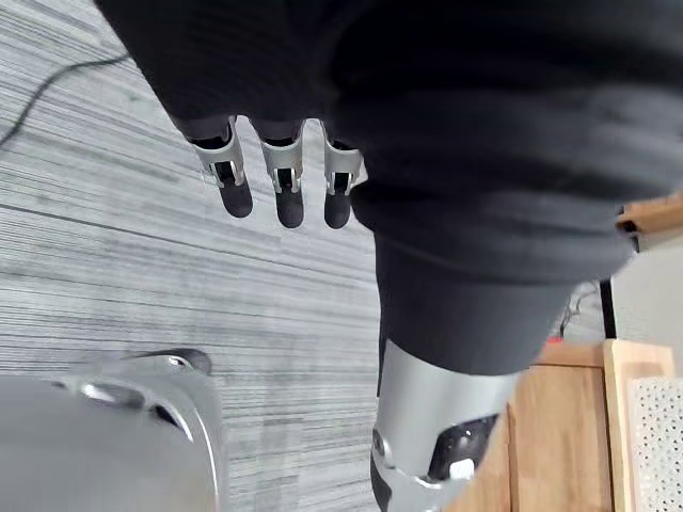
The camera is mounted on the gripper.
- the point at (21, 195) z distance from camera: 48 cm
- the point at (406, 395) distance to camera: 7 cm
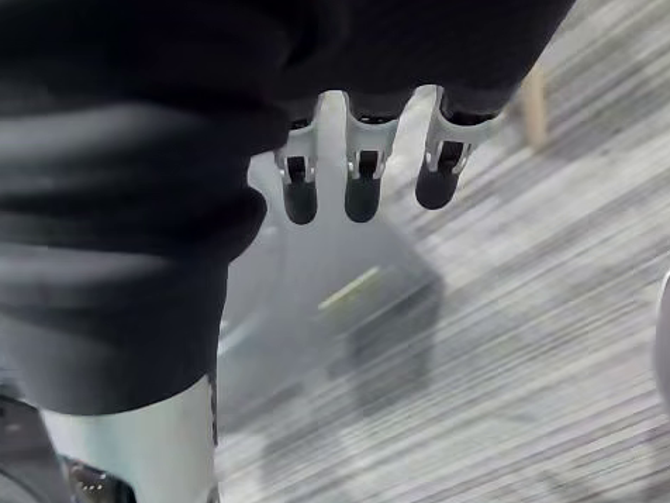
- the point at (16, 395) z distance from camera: 45 cm
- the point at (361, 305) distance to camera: 60 cm
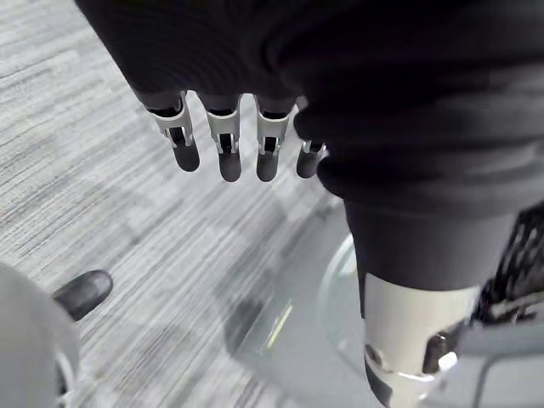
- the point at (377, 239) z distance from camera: 7 cm
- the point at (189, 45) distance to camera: 7 cm
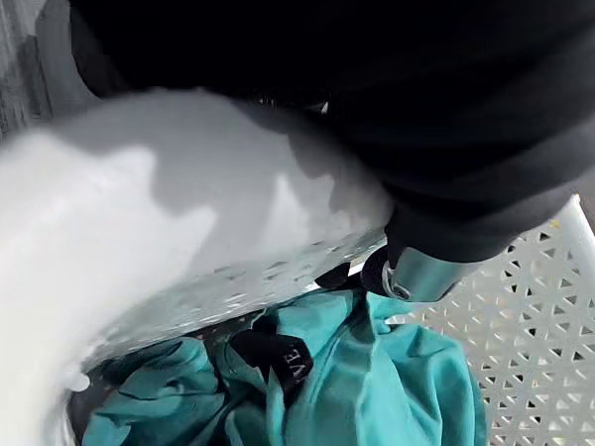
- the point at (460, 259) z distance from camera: 7 cm
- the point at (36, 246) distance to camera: 4 cm
